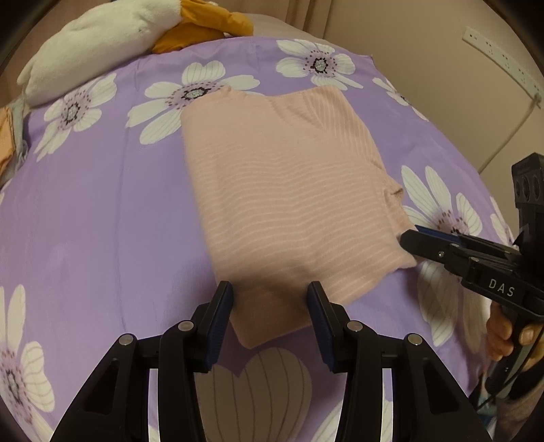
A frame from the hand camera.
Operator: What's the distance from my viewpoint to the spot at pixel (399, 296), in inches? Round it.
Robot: Roughly 6in.
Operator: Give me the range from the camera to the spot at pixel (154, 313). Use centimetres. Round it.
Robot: Roughly 12cm.
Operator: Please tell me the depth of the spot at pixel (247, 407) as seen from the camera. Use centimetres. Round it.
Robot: Roughly 10cm.
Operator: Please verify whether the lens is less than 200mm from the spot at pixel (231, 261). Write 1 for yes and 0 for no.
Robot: 1
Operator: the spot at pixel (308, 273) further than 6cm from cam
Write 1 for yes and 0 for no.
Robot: 1
